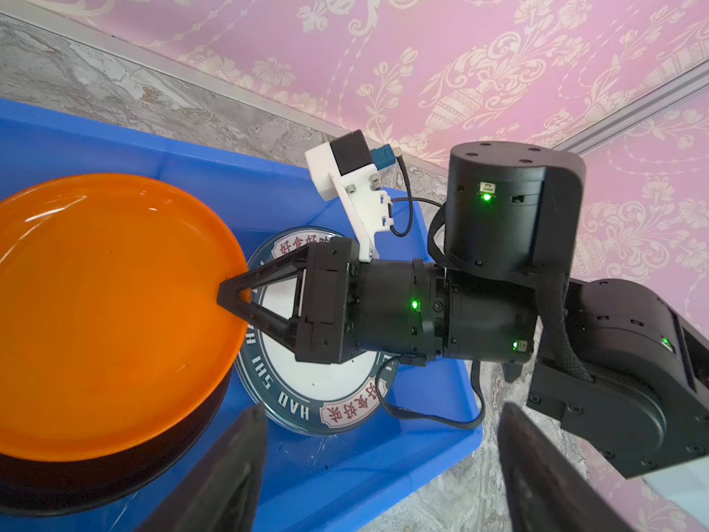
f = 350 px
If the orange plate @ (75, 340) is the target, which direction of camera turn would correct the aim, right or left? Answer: left
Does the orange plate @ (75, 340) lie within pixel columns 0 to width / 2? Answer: yes
